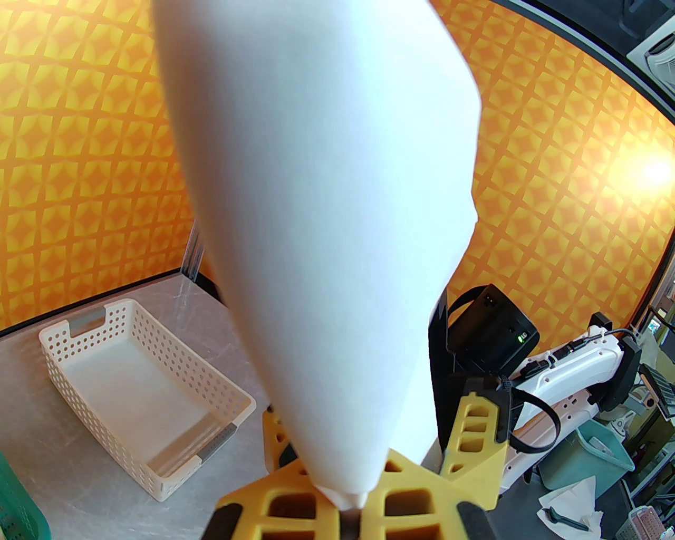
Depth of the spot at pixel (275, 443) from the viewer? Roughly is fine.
It's roughly 15 centimetres from the lens.
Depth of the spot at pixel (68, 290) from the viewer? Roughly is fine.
It's roughly 52 centimetres from the lens.
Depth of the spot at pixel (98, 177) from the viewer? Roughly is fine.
It's roughly 49 centimetres from the lens.
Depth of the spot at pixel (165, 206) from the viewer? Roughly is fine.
It's roughly 70 centimetres from the lens.
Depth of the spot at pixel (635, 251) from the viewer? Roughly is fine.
It's roughly 53 centimetres from the lens.
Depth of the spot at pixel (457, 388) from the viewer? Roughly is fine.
It's roughly 18 centimetres from the lens.
